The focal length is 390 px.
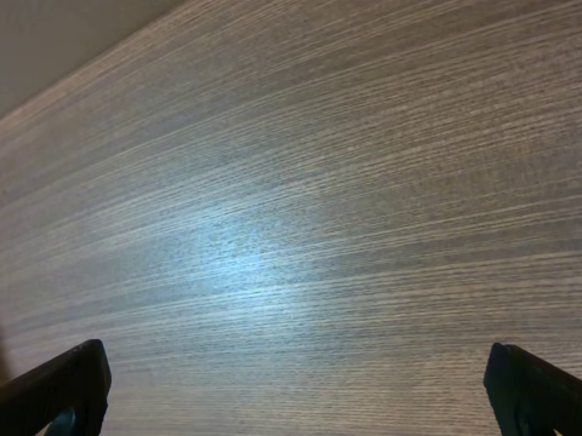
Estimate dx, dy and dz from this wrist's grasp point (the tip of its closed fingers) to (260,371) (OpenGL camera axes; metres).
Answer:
(-0.025, -0.072, -0.180)

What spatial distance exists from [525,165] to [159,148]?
26.2cm

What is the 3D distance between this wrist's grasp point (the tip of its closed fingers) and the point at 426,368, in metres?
0.155

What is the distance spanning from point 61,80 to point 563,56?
1.361 ft

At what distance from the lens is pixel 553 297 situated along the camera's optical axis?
0.630 ft

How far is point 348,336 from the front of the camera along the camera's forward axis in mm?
244

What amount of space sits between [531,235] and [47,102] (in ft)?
1.430

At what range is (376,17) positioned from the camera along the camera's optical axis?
0.782ft

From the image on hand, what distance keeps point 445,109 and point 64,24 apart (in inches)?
12.35

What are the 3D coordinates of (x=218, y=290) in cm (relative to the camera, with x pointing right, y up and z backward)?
(-5.3, -5.3, -29.3)

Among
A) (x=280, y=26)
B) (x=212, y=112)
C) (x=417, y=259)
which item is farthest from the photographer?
(x=212, y=112)

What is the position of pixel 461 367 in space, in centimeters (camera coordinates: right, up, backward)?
(9.4, -8.3, -21.2)

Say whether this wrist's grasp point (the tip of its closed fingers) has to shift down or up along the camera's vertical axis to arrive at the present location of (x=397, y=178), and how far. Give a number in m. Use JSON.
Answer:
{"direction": "up", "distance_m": 0.058}

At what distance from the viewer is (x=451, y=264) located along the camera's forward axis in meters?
0.216

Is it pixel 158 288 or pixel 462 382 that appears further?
pixel 158 288

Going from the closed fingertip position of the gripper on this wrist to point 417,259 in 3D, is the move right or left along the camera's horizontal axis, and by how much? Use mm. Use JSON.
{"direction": "right", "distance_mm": 70}

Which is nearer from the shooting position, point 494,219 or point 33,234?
point 494,219

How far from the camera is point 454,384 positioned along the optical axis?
214 mm

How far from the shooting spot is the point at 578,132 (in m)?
0.188

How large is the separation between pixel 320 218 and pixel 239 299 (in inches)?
3.39

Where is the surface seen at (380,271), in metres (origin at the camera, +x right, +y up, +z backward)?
(0.054, -0.032, -0.235)

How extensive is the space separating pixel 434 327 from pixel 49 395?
0.195 meters

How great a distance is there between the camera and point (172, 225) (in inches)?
12.44

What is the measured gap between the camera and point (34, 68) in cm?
37.1

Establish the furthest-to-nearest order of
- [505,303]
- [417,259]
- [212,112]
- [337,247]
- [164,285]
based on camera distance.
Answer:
1. [164,285]
2. [212,112]
3. [337,247]
4. [417,259]
5. [505,303]

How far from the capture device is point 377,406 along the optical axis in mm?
234

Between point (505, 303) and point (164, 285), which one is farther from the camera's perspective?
point (164, 285)
